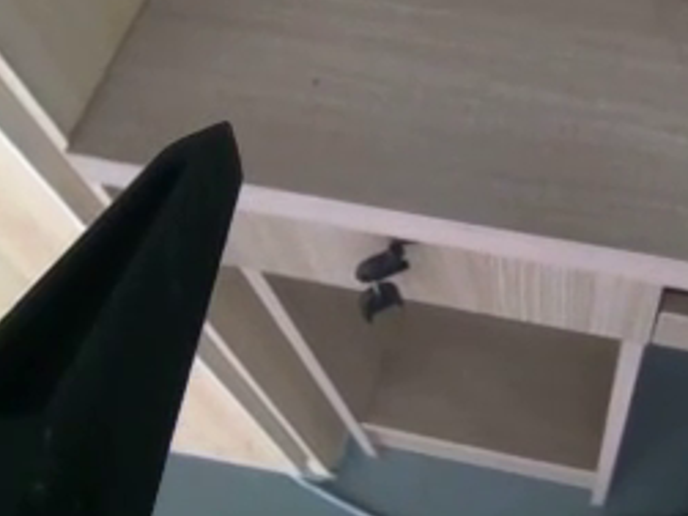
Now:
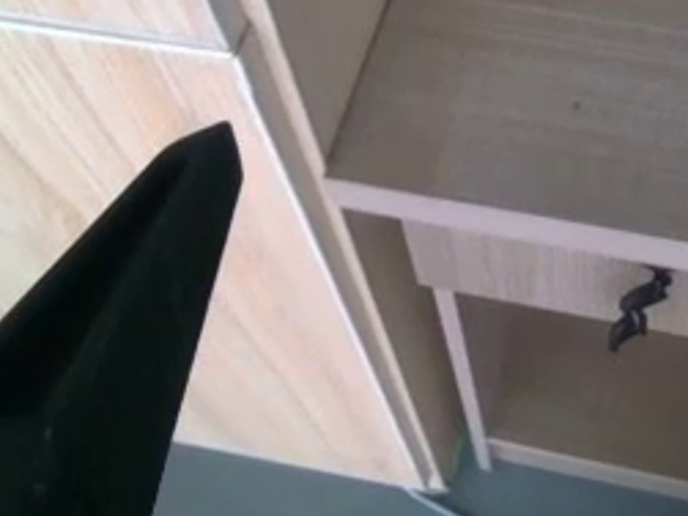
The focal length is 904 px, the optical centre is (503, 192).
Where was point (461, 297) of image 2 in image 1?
[269, 277]
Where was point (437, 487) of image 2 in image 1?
[320, 473]
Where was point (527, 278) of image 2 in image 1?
[296, 252]
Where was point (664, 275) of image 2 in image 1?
[398, 245]
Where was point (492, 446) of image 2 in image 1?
[370, 432]
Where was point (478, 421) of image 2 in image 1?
[343, 406]
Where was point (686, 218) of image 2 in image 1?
[403, 187]
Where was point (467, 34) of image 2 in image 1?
[224, 15]
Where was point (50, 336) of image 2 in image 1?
on the gripper
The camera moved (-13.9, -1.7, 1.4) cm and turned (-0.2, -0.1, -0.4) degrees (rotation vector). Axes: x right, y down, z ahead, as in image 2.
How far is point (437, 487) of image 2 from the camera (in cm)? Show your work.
Same point in image 1: (320, 473)
Lens distortion: small
With the camera's turn undone = (320, 473) rotated by (0.2, 0.1, 0.4) degrees = (320, 468)
Parallax in x = 320 - 437 = -117 px
Pixels from centre = 320 - 503 = -183 px
Depth = (focal length * move right - pixels from centre * move ahead) / parallax = (904 * (-13.9) - (-183) * 1.4) / (-117) = (-12565.6 - (-256.2)) / (-117) = -12309.4 / (-117) = 105.2 cm
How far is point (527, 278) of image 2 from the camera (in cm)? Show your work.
Same point in image 1: (296, 252)
Lens distortion: small
With the camera's turn undone = (296, 252) rotated by (0.2, 0.1, 0.4) degrees = (297, 247)
Parallax in x = 297 - 527 = -230 px
Pixels from centre = 297 - 503 = -206 px
Depth = (focal length * move right - pixels from centre * move ahead) / parallax = (904 * (-13.9) - (-206) * 1.4) / (-230) = (-12565.6 - (-288.4)) / (-230) = -12277.2 / (-230) = 53.4 cm
